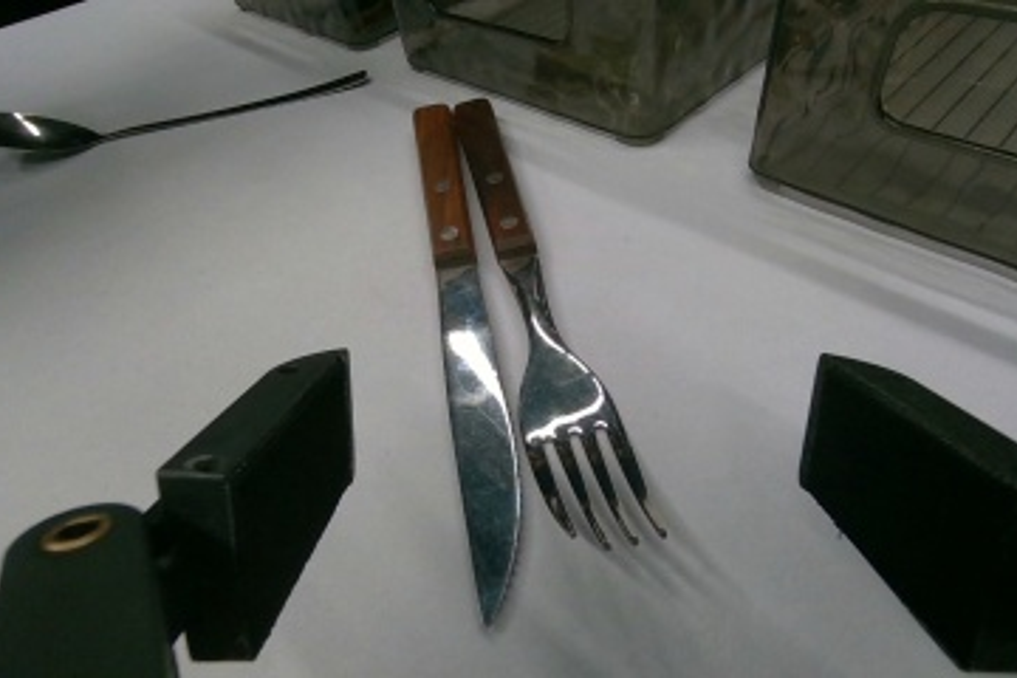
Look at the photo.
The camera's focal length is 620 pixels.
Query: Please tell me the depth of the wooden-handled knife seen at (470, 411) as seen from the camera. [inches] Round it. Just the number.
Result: 6
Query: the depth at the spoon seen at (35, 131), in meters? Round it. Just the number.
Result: 0.29
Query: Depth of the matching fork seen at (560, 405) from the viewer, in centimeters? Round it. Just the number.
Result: 15
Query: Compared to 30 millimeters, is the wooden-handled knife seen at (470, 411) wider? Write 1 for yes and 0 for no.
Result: 0
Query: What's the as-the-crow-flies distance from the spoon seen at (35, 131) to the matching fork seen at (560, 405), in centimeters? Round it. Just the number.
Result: 30
